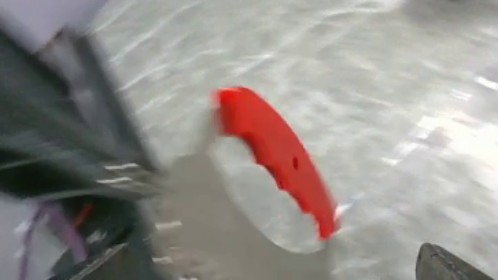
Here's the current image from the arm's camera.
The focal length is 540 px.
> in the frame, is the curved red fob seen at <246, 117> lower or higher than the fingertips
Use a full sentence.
The curved red fob seen at <246, 117> is higher in the frame.
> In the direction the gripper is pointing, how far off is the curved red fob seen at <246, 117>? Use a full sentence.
The fingertips would draw level with the curved red fob seen at <246, 117> after a forward move of 0.085 metres.
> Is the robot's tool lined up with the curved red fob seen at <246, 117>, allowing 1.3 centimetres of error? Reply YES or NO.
NO
